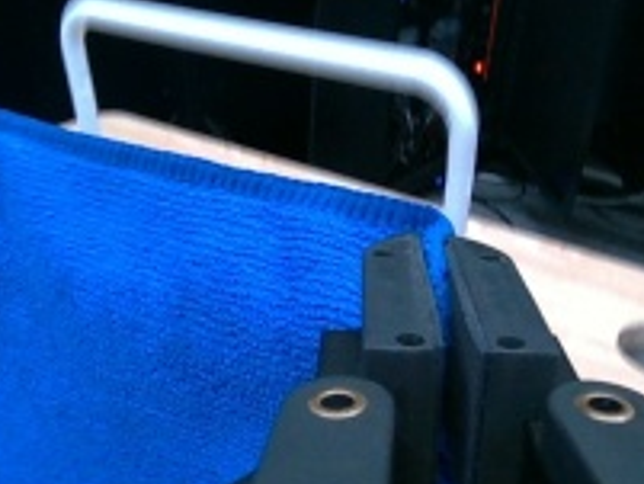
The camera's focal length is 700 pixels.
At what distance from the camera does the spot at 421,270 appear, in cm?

~9.9 centimetres.

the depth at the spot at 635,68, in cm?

~182.6 centimetres.

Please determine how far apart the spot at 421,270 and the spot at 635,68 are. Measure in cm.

~197.3 centimetres.

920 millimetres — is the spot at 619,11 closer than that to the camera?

Nope.

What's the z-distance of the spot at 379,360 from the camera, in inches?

~3.1 inches.

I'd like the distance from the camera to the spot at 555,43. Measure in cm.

~166.8 centimetres.

